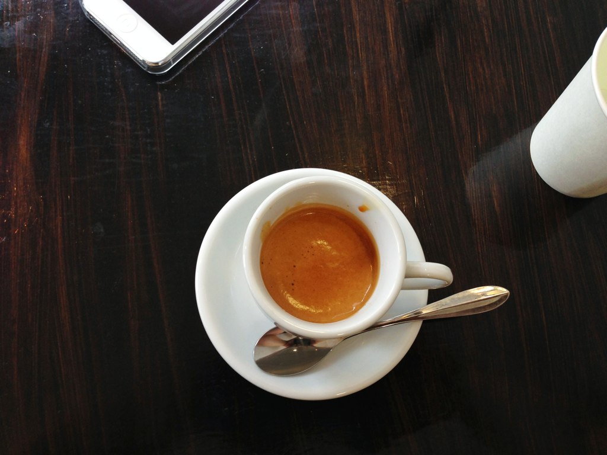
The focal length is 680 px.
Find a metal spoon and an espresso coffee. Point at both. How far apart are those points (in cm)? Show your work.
Metal spoon: pixel (313, 351), depth ~ 33.4 cm
Espresso coffee: pixel (319, 262), depth ~ 34.3 cm
Offset in the image plane ~ 4.3 cm
Depth offset = 34.3 - 33.4 = 0.9 cm
Total distance = sqrt(offset in the image plane**2 + depth offset**2) = sqrt(4.3**2 + 0.9**2) = 4.4 cm
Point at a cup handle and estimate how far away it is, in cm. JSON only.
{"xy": [427, 276], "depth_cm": 31.2}
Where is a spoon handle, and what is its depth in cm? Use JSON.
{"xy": [453, 306], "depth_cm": 33.6}
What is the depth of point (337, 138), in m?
0.38
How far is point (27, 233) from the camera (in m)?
0.36
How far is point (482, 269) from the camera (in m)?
0.37
